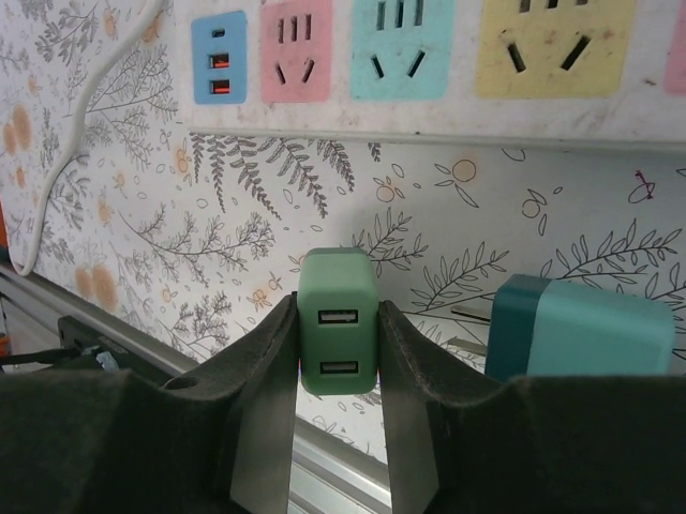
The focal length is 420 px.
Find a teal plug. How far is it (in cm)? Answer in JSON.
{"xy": [337, 288], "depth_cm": 12.8}
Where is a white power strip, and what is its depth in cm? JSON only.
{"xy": [580, 72], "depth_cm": 9.9}
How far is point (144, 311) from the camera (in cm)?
31.4
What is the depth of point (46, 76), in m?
0.338
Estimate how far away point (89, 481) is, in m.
0.030
